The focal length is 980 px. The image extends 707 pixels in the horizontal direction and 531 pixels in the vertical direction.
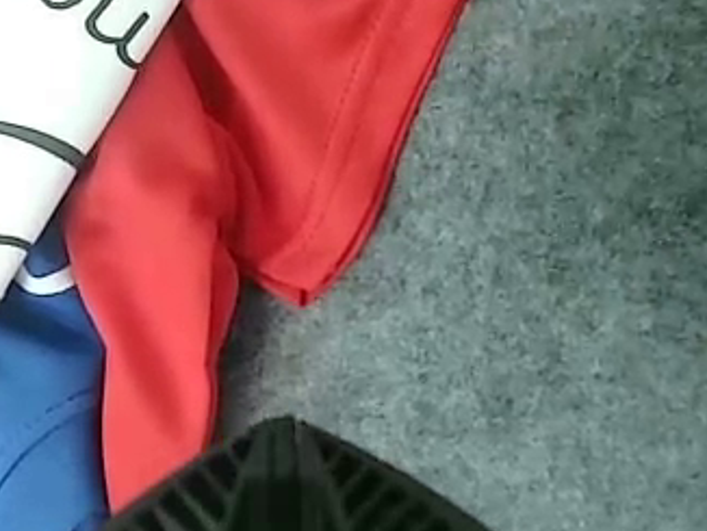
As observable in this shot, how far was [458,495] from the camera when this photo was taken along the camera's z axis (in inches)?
9.75

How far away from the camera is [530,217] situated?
24.9 centimetres

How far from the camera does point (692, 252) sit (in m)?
0.243

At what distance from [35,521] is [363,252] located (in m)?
0.102

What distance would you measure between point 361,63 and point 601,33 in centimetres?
6.1

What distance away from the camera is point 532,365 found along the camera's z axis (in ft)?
0.812

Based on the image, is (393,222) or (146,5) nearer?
(146,5)

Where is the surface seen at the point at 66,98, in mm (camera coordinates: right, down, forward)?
(-65, -38, 222)

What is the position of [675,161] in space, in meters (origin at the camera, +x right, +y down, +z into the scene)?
(0.080, -0.026, 0.244)

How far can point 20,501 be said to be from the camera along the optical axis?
0.735ft

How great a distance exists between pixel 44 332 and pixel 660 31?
167mm

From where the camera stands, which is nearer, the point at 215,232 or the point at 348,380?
the point at 215,232

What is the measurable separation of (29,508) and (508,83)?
155mm

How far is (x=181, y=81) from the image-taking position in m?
0.237

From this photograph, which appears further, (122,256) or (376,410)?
(376,410)

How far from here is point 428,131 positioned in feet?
0.828

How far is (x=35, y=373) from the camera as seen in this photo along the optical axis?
0.227 m

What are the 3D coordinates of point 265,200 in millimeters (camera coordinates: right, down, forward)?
(-22, -16, 247)

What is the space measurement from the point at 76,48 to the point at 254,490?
0.461 feet

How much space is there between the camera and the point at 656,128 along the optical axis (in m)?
0.245

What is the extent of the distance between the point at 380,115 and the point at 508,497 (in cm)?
10.2
